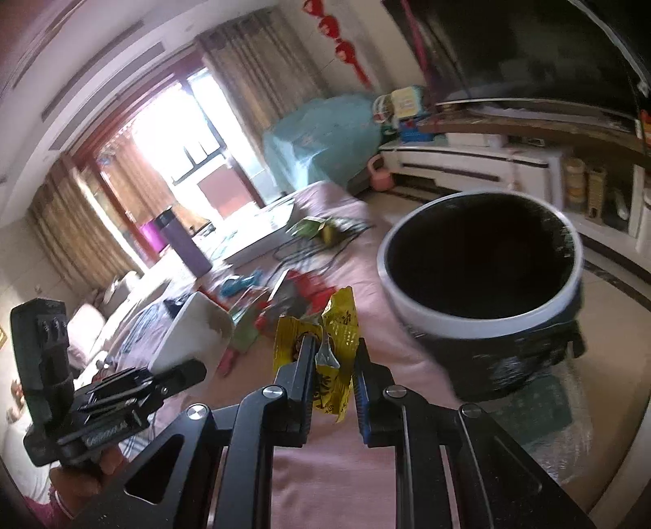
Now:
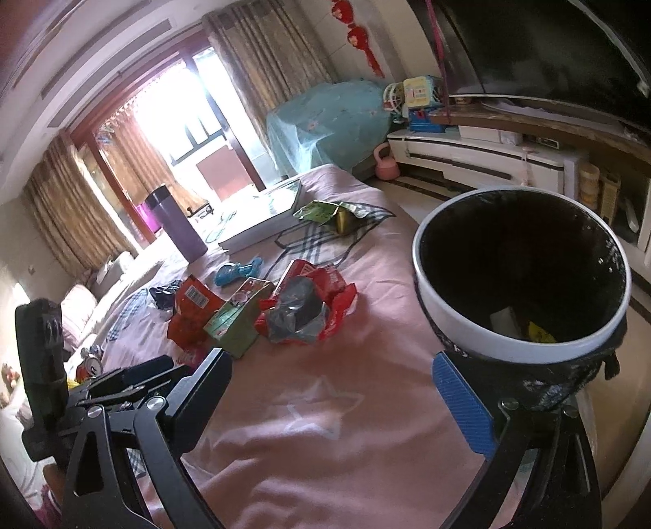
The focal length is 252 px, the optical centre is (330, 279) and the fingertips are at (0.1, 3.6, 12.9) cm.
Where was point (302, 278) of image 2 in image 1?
[289, 282]
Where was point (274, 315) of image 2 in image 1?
[270, 315]
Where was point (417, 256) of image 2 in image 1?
[383, 260]
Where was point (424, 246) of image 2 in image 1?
[393, 251]
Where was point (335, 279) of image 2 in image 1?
[316, 283]
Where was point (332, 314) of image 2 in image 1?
[314, 311]
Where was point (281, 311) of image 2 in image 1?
[275, 312]
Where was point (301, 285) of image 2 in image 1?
[288, 288]
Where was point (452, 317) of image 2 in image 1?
[406, 306]
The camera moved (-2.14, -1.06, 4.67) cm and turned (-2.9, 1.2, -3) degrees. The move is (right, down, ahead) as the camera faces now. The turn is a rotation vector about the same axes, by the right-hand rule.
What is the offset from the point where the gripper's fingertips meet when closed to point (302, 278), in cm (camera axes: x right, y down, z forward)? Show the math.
Match in image 1: (289, 282)
Lens distortion: small
Without the rotation = (289, 282) rotated by (2.9, -1.2, 3) degrees = (284, 267)
Parallax in x = 284 − 302 = -18 px
Pixels from centre = 284 − 330 = -46 px
Depth = (focal length × move right − pixels from centre × move ahead) / parallax = (252 × (-2.14) − (-46) × 4.67) / (-18) = (-539.28 − (-214.82)) / (-18) = -324.46 / (-18) = 18.0 cm
Right of the camera = (x − centre x) × depth / focal length = (302 − 330) × 18.0 / 252 = -2.0 cm
Down from the camera = (y − centre y) × depth / focal length = (278 − 279) × 18.0 / 252 = -0.1 cm
From the fingertips = (right, down, depth) − fingertips = (-2.0, -0.1, 18.0) − (0.1, 3.6, 12.9) = (-2.1, -3.7, 5.1) cm
Would the fingertips close on that exact spot? no
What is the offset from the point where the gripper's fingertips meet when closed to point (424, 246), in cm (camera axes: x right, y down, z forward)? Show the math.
Match in image 1: (393, 251)
Lens distortion: too large to triangulate
Depth ≈ 20.9 cm
Right of the camera ≈ 8.3 cm
Down from the camera ≈ -2.9 cm
From the fingertips = (right, down, depth) − fingertips = (8.3, -2.9, 20.9) − (0.1, 3.6, 12.9) = (8.2, -6.5, 8.0) cm
Would the fingertips close on that exact spot? no
